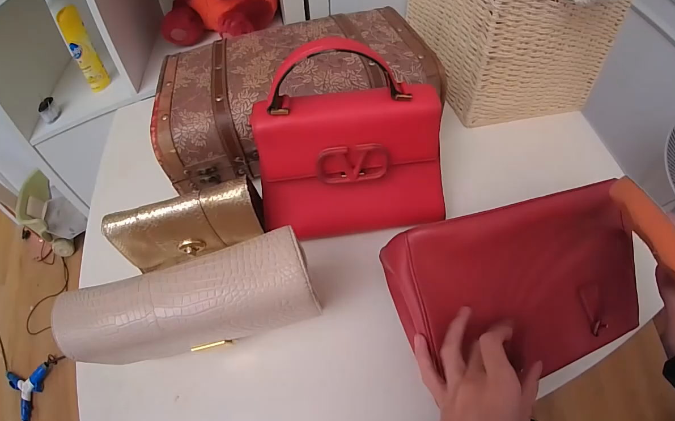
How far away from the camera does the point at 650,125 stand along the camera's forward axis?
4.183 ft

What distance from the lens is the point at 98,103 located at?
58.9 cm

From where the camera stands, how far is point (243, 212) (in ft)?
1.073

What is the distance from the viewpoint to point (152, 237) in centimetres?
32.7

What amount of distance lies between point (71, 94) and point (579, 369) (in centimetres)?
110.8

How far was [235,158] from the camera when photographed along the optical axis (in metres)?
0.405

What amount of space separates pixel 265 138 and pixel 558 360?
374 millimetres

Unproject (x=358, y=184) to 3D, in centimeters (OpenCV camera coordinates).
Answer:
(2.2, -2.8, 36.1)

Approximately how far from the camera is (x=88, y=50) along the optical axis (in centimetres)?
54.4

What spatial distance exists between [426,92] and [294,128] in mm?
134

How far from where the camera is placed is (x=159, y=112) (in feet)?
1.215

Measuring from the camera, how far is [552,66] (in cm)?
42.6

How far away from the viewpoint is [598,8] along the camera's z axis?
0.332 m

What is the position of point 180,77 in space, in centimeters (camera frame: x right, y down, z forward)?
(-21.4, -17.5, 40.7)

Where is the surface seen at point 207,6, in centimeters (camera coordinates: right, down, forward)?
(-28.4, -42.6, 60.6)

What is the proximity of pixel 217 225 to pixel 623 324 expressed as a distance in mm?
462
